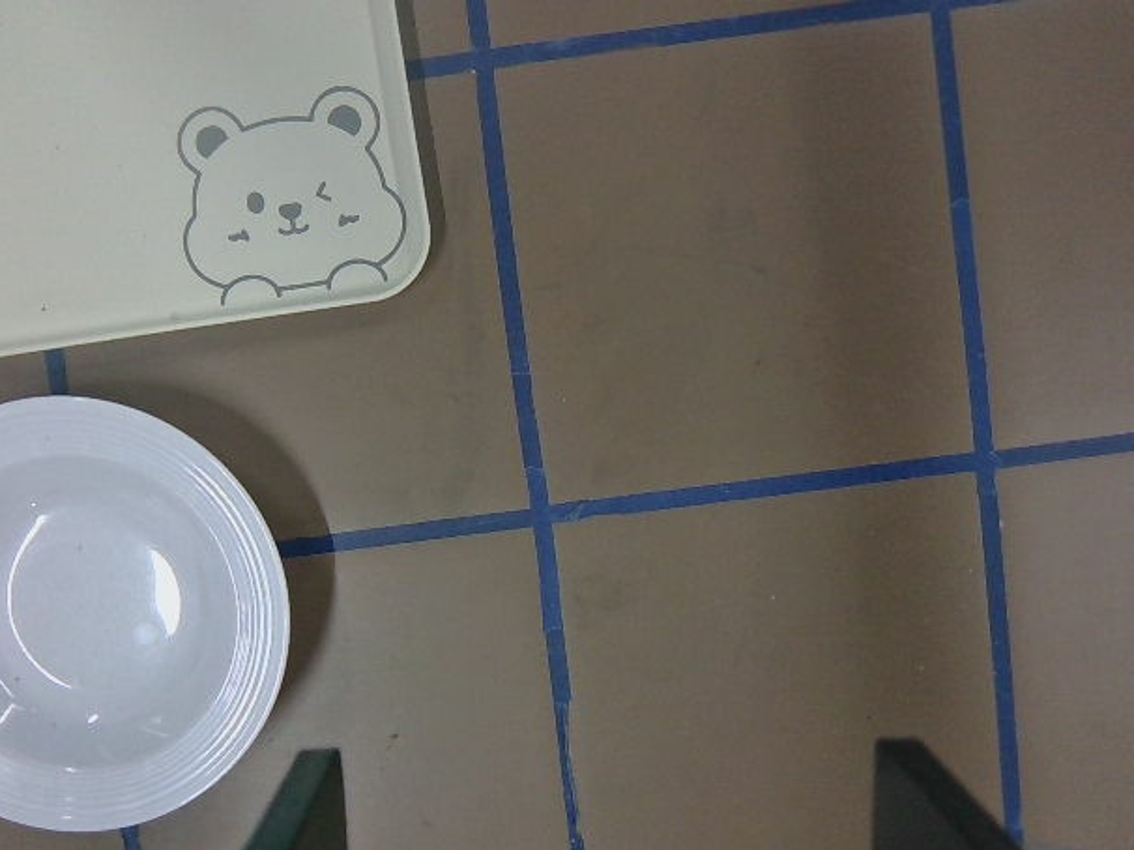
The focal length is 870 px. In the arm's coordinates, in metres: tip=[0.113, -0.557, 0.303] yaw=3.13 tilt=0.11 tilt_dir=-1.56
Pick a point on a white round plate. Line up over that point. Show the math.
White round plate: at (113, 607)
Going straight down, the gripper lands at: (566, 553)
Error right in the picture ≈ -0.244 m
Error up in the picture ≈ -0.023 m
Picture right, in the arm's axes = (cos(yaw), sin(yaw)) = (cos(3.13), sin(3.13)) = (-1.000, 0.012)
Picture up, in the arm's axes = (-sin(yaw), cos(yaw)) = (-0.012, -1.000)
Move = error right · picture right + error up · picture up = -0.244 · (-1.000, 0.012) + (-0.023) · (-0.012, -1.000) = (0.244, 0.020) m
New position = tip + move = (0.113, -0.557) + (0.244, 0.020) = (0.357, -0.537) m
Distance to move = √(0.244² + 0.020²) = 0.245 m
Lined up to begin with (within 0.02 m)? 0.245 ≥ 0.02, so no
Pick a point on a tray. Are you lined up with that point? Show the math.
Tray: at (158, 167)
Going straight down, the gripper lands at: (566, 553)
Error right in the picture ≈ -0.206 m
Error up in the picture ≈ 0.208 m
Picture right, in the arm's axes = (cos(yaw), sin(yaw)) = (cos(3.13), sin(3.13)) = (-1.000, 0.012)
Picture up, in the arm's axes = (-sin(yaw), cos(yaw)) = (-0.012, -1.000)
Move = error right · picture right + error up · picture up = -0.206 · (-1.000, 0.012) + 0.208 · (-0.012, -1.000) = (0.204, -0.210) m
New position = tip + move = (0.113, -0.557) + (0.204, -0.210) = (0.317, -0.767) m
Distance to move = √(0.204² + (-0.210)²) = 0.293 m
Lined up (within 0.02 m)? 0.293 ≥ 0.02, so no
